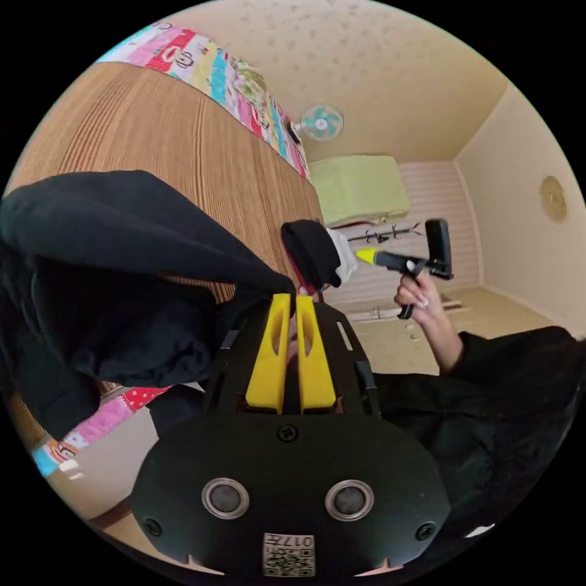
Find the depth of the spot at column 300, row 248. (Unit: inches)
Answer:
roughly 37.2 in
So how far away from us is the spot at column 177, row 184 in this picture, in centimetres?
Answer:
roughly 35.0 cm
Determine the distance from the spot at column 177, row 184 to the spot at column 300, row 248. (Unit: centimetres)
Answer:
roughly 69.5 cm
